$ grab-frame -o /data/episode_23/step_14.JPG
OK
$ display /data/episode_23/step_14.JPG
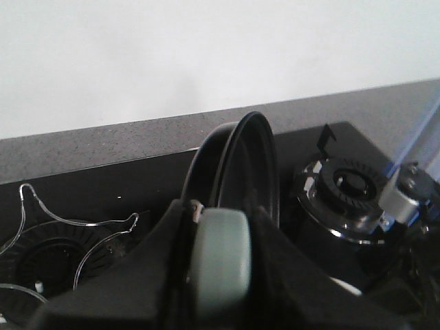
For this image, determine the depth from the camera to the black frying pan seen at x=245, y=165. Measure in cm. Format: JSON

{"value_cm": 24}

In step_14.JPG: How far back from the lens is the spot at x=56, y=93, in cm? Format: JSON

{"value_cm": 52}

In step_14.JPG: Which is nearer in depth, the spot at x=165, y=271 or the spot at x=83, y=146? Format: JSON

{"value": "spot at x=165, y=271"}

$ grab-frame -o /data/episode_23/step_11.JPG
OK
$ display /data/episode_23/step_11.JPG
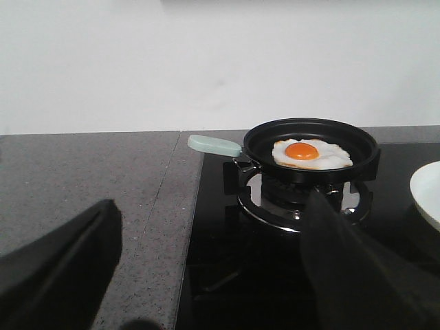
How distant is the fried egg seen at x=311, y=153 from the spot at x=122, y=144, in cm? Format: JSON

{"value_cm": 40}

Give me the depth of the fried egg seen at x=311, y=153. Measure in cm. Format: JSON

{"value_cm": 43}

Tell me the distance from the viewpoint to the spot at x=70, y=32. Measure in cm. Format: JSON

{"value_cm": 65}

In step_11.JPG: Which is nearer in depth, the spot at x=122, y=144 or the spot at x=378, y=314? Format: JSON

{"value": "spot at x=378, y=314"}

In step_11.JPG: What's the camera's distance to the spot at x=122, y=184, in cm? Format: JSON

{"value_cm": 54}

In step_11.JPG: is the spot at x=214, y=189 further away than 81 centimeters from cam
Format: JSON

{"value": false}

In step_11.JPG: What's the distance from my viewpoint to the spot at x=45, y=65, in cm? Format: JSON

{"value_cm": 68}

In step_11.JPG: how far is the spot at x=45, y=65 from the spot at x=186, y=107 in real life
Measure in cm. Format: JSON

{"value_cm": 29}

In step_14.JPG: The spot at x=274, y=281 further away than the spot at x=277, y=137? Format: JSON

{"value": false}

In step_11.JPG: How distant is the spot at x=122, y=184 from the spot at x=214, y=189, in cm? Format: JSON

{"value_cm": 15}

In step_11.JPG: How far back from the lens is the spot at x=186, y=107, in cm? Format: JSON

{"value_cm": 72}

